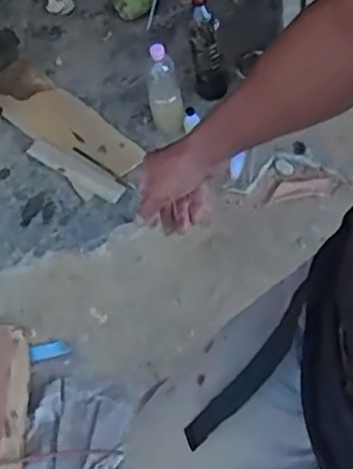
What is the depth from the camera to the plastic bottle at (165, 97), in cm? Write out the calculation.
Edges: (154, 42), (172, 139)
Physical size across the line of sight ≈ 23.5 cm
Apparent size = √((172 - 154)² + (139 - 42)²) = 99 px
Focal length ≈ 680 px
Depth = focal length × physical size / apparent size = 680 × 23.5 / 99 = 161.4 cm
